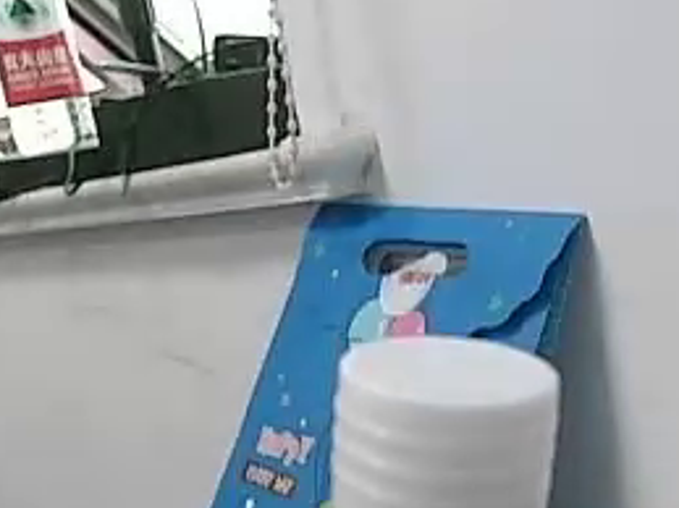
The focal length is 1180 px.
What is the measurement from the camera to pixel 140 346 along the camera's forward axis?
827mm

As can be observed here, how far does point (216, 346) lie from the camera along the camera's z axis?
2.496 ft

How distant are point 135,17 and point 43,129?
106mm

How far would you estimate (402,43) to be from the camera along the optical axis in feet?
1.98

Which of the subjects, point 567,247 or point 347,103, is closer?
point 567,247

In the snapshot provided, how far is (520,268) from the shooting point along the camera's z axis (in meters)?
0.54

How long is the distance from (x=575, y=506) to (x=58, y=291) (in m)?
0.46

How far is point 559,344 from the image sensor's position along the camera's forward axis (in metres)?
0.56

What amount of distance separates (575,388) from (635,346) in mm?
45

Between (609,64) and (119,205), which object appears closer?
(609,64)

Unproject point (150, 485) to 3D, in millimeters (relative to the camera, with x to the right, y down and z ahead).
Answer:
(-135, 167, 859)

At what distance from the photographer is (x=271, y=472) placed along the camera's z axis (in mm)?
610

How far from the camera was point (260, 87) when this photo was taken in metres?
0.69

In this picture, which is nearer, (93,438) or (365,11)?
(365,11)

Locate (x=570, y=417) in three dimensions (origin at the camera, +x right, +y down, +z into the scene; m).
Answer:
(0.112, 0.080, 0.566)

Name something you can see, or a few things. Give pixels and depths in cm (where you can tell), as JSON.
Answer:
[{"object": "window sill", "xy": [24, 200]}, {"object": "blue card", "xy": [289, 422], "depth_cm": 61.3}, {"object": "green glue stick", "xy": [444, 506], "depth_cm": 10.8}]

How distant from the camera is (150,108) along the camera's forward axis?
0.76m

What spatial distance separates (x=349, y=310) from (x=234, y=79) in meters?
0.17
